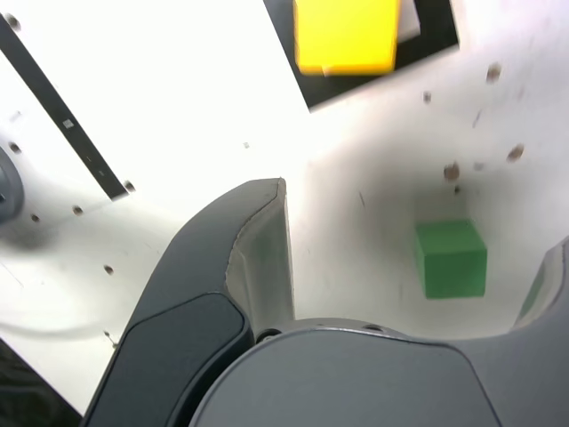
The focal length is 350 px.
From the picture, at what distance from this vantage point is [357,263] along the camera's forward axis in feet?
0.955

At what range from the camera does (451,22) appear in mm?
199

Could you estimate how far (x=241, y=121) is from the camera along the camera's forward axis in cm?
24.9

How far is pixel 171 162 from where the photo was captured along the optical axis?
10.80 inches

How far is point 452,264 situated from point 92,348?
1.335 feet

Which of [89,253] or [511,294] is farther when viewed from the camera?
[89,253]

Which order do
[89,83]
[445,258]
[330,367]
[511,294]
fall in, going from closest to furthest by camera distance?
1. [330,367]
2. [445,258]
3. [89,83]
4. [511,294]

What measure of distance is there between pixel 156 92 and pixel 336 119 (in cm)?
13.1

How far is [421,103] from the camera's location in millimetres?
223

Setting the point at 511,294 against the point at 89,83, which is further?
the point at 511,294

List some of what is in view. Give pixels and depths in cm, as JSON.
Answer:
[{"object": "green cube", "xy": [450, 257], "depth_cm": 23.0}, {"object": "strip", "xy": [62, 111], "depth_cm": 26.8}, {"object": "yellow cube", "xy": [348, 35], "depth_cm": 13.9}]

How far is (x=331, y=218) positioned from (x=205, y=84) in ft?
0.445

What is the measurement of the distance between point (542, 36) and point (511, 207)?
11.0 cm

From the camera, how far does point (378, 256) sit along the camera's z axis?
0.284 meters

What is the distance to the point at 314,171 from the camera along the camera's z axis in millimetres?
258

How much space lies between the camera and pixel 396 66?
215mm

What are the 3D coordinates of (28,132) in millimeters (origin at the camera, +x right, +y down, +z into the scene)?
(-209, -67, 283)

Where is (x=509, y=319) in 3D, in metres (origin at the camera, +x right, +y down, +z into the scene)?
(0.194, 0.090, 0.293)
